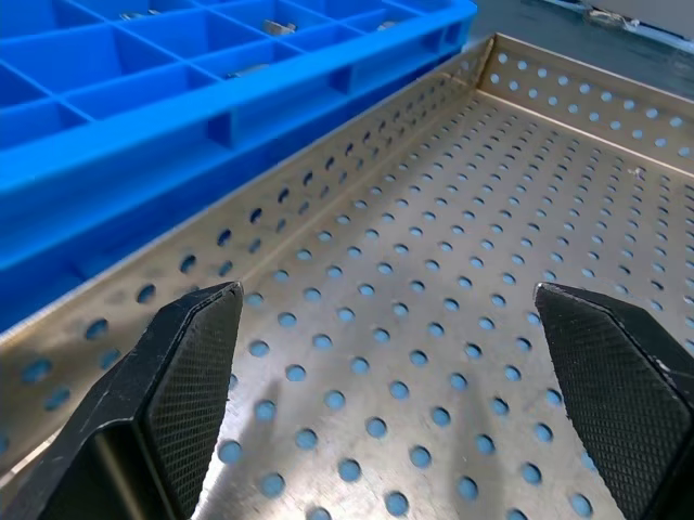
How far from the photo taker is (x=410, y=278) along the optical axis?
0.580 feet

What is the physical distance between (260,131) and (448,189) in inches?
4.56

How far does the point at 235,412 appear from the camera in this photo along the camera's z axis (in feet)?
0.420

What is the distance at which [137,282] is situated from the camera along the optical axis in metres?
0.113

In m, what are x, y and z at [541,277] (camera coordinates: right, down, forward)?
(0.089, 0.006, 0.190)

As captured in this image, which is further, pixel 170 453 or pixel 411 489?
pixel 411 489

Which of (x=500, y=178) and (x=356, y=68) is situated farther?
(x=500, y=178)

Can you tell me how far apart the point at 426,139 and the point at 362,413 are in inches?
7.11

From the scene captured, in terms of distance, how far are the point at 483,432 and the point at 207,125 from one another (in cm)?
13.1

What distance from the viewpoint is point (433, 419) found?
13.6 cm

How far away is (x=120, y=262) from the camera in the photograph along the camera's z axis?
0.349ft

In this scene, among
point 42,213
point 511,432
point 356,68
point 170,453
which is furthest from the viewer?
point 356,68

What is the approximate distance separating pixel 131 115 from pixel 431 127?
0.196 meters

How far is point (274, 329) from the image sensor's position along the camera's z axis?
5.89 inches

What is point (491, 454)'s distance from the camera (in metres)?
0.131

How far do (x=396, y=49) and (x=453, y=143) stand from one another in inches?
3.12

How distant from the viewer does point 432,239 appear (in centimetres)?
19.6

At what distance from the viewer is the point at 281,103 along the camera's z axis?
0.155m

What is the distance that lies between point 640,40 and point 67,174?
0.637 metres

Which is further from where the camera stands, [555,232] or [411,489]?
[555,232]

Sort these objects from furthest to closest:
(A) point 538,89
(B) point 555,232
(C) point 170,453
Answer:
(A) point 538,89 > (B) point 555,232 > (C) point 170,453

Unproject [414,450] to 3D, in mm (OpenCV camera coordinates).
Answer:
(22, 56, 129)

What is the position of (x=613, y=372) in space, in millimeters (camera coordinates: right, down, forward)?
(47, 19, 73)
